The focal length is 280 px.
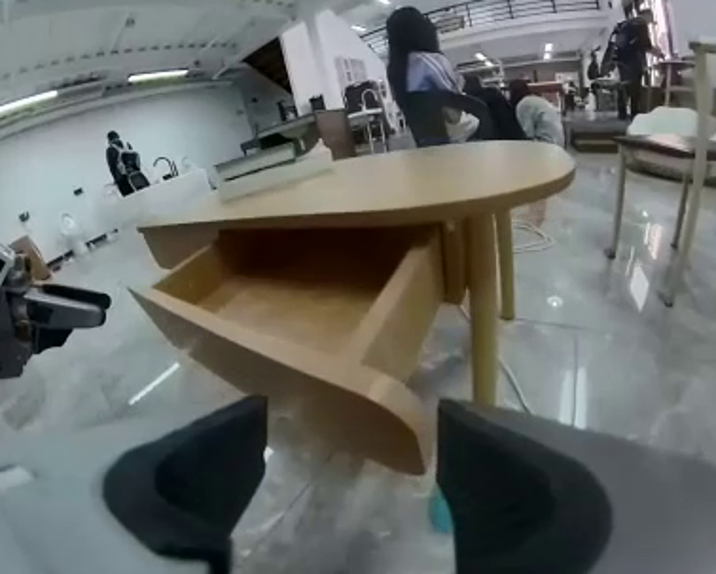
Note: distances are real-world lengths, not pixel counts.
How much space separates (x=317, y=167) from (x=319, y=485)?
630 millimetres

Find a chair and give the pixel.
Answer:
(696, 137)

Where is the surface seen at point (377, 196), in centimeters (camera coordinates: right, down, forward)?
(2.1, -9.5, 28.8)

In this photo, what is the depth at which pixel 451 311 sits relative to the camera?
0.813 m

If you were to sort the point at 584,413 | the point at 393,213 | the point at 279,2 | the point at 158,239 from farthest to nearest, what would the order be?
1. the point at 279,2
2. the point at 158,239
3. the point at 584,413
4. the point at 393,213

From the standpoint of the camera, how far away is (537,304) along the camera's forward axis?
30.20 inches

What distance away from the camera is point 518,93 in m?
1.754

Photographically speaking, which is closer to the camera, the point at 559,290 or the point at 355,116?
the point at 559,290

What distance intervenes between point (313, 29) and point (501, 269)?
5.121 m

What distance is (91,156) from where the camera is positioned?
367.4cm

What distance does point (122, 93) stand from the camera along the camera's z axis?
3657mm

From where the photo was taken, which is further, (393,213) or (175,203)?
(175,203)

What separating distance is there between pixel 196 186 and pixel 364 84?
3293 millimetres

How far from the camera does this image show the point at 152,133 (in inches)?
174.18

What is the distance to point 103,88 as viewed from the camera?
3295 mm

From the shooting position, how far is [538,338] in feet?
2.169

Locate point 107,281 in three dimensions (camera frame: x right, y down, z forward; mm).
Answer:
(-2047, -2, 1878)

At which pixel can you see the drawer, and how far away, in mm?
(309, 315), 318 mm

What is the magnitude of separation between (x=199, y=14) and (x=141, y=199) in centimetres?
323.6
